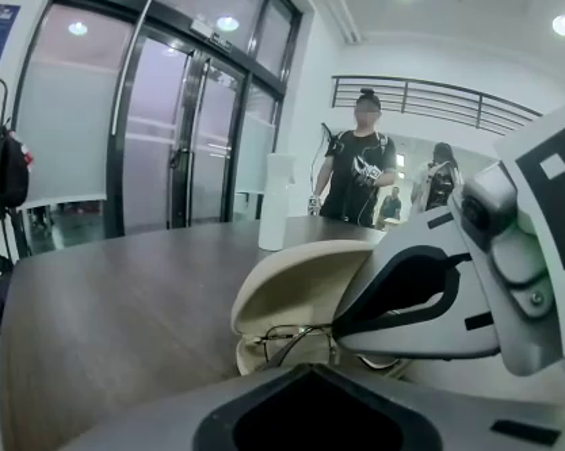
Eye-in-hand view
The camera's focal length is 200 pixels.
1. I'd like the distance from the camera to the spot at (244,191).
The spot at (244,191) is at a depth of 332 cm.
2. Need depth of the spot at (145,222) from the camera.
The spot at (145,222) is at a depth of 217 cm.
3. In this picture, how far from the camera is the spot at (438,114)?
The depth at the spot at (438,114) is 304 cm.
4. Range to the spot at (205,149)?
The depth at the spot at (205,149) is 258 cm.
